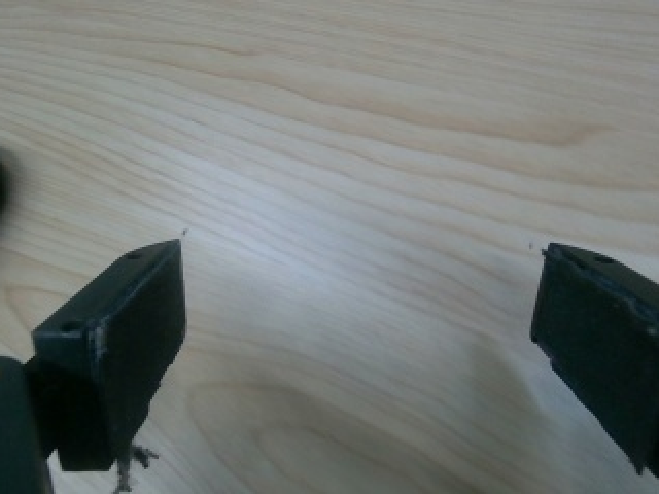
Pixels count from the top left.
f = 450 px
front-most of the point at (x=83, y=466), the point at (x=165, y=200) ... the point at (x=83, y=466)
the point at (x=501, y=237) distance from lens ... 13 cm
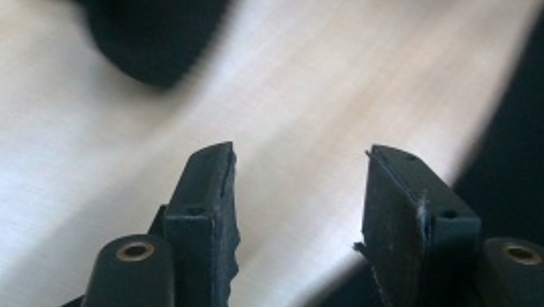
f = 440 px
front-most of the point at (x=474, y=9), the point at (x=229, y=61) ... the point at (x=229, y=61)
the point at (x=92, y=144) distance from lens ... 15 cm
